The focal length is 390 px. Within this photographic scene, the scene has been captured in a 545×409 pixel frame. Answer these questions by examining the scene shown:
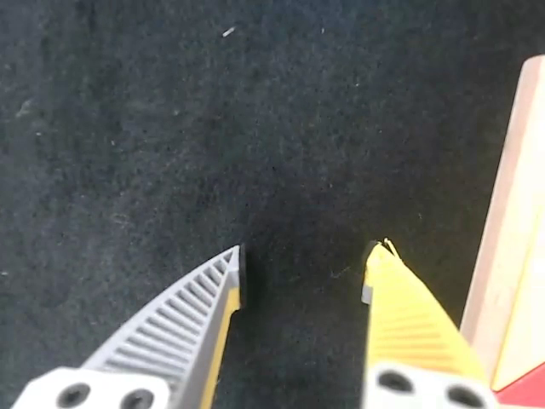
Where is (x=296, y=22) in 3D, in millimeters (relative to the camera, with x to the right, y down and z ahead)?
(11, -60, 131)

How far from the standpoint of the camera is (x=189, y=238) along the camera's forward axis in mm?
138

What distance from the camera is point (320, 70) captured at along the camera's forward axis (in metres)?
0.133

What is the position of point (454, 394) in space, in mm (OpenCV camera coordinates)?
(34, 35, 70)

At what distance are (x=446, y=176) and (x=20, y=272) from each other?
6.12 inches

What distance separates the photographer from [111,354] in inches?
3.36

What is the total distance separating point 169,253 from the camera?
0.138 m

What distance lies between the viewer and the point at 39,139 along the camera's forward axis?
0.131 metres

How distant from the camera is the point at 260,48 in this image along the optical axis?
0.430 feet

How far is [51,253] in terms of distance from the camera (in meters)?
0.137

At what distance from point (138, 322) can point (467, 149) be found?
122 millimetres

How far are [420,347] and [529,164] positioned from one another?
3.03 inches

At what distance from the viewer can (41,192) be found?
134mm

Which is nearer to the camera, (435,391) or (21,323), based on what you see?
(435,391)

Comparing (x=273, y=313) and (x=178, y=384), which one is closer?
(x=178, y=384)

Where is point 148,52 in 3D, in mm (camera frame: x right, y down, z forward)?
(-38, -49, 129)

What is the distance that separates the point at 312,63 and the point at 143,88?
5.8cm

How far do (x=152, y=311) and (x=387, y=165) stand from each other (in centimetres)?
9.2

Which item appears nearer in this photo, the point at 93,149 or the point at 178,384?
the point at 178,384

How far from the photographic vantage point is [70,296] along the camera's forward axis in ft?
0.456

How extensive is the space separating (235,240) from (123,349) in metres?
0.059
